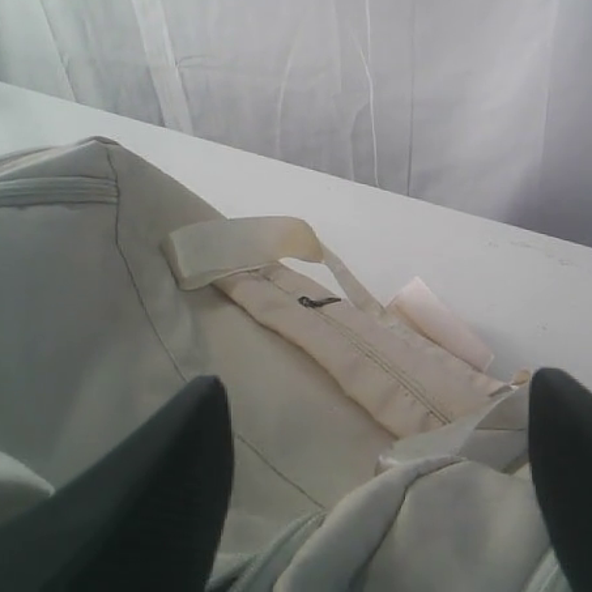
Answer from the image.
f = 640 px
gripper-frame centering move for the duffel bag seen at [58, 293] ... 19cm left, 9cm down
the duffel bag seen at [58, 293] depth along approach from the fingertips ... 26cm
